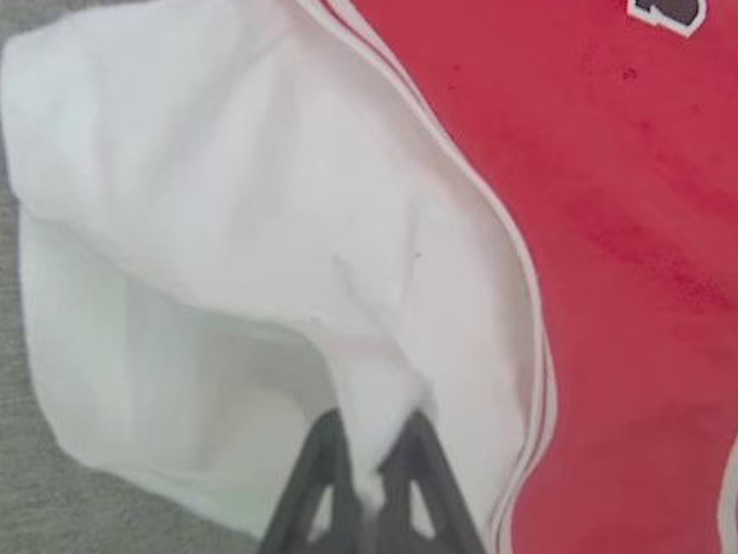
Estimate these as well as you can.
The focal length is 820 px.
Checking pixel column 429, row 107 against pixel column 66, row 439, the farther from the camera turns out to be pixel column 429, row 107.
The Euclidean distance from pixel column 144, row 71 to pixel column 66, row 439 measures 7.2 centimetres.
Pixel column 663, row 270 and pixel column 499, row 372 are 6.6 centimetres apart.
